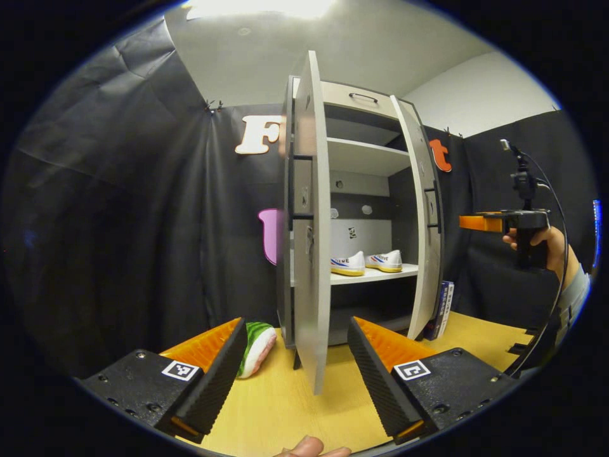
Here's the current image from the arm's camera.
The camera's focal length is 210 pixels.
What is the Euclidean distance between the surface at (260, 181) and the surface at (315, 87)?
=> The distance is about 73.3 cm.
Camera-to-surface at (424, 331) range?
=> 58.8 cm.
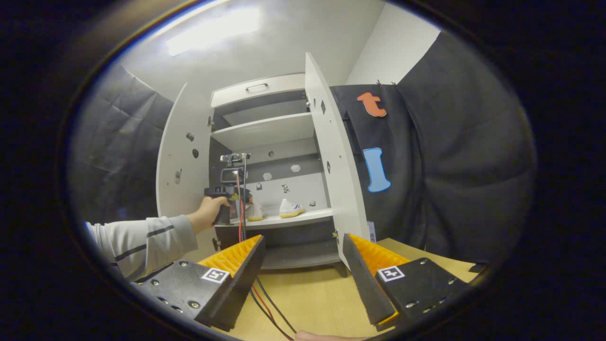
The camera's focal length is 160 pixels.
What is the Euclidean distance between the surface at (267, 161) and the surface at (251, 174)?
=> The distance is about 13.2 cm.
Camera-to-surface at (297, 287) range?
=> 44.6 cm.
